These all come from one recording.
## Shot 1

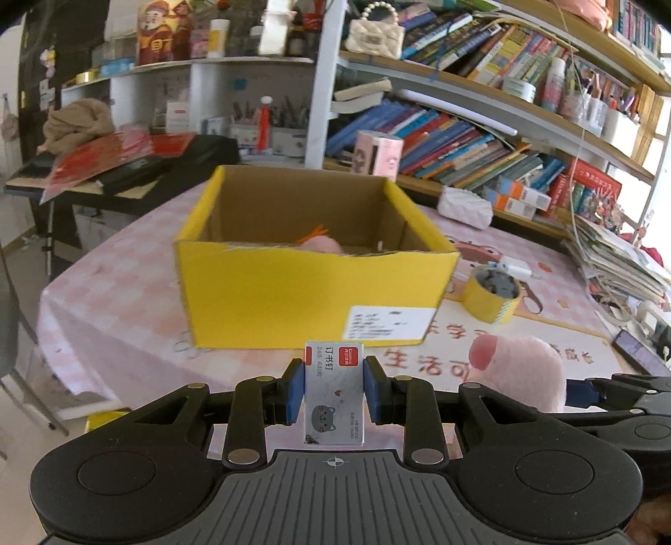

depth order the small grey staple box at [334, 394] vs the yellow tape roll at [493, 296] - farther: The yellow tape roll.
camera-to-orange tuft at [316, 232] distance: 15.8 inches.
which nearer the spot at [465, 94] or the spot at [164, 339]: The spot at [164, 339].
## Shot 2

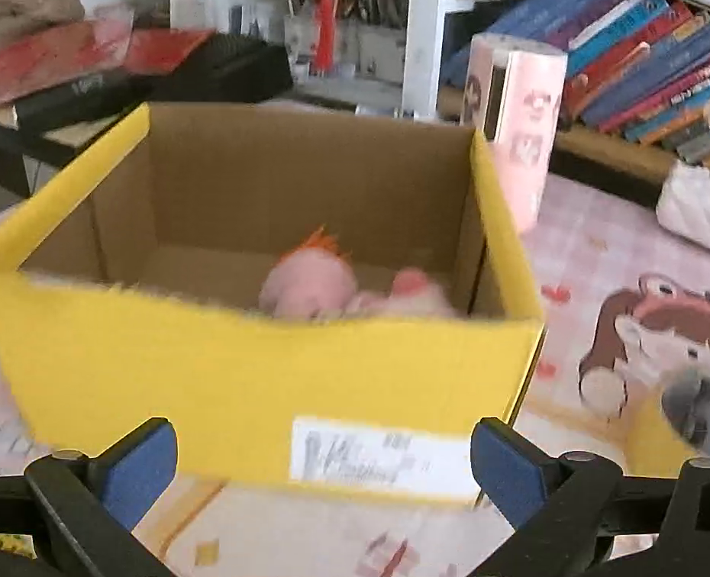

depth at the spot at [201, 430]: 9.6 inches.
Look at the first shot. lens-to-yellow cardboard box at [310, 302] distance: 10.4 inches.
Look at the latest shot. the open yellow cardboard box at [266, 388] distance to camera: 8.8 inches.
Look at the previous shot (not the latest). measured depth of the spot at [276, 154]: 34.5 inches.
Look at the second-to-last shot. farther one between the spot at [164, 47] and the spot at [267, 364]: The spot at [164, 47].
